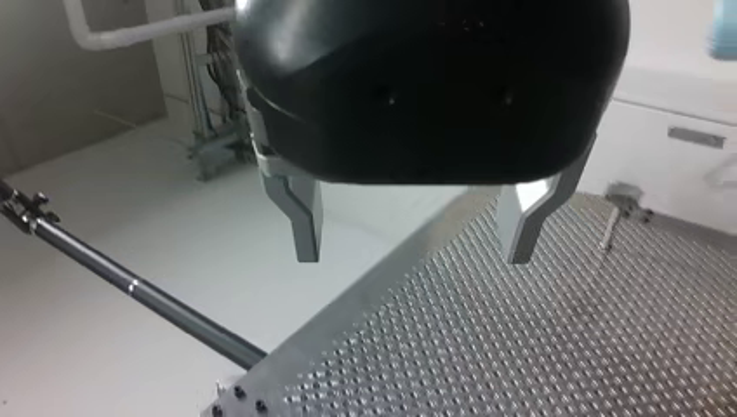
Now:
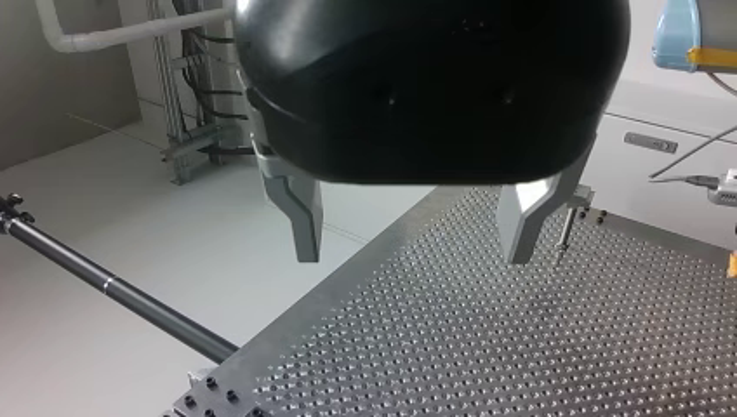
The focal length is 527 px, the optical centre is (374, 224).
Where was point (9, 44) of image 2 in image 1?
[37, 42]
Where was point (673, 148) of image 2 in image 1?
[721, 143]
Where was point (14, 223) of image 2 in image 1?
[40, 223]
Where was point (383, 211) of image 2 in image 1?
[409, 207]
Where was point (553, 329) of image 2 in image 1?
[599, 336]
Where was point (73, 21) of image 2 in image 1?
[101, 19]
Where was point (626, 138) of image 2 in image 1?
[671, 132]
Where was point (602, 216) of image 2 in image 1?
[647, 216]
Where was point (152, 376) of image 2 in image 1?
[179, 374]
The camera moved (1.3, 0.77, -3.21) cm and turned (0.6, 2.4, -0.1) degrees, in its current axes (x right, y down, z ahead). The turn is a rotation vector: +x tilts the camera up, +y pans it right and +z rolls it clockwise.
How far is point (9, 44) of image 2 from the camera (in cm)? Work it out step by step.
In image 1: (37, 42)
Lens distortion: small
With the camera's turn undone = (37, 42) rotated by (-0.6, -2.4, 0.1) degrees = (7, 42)
Disparity in x = 7 − 9 = -2 px, too small to triangulate
Depth by eye ≈ 223.9 cm
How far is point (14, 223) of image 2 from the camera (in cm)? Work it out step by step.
In image 1: (40, 223)
Lens distortion: small
With the camera's turn undone = (40, 223) rotated by (-0.6, -2.4, 0.1) degrees = (8, 228)
Disparity in x = 8 − 14 = -6 px, too small to triangulate
Depth by eye ≈ 85.3 cm
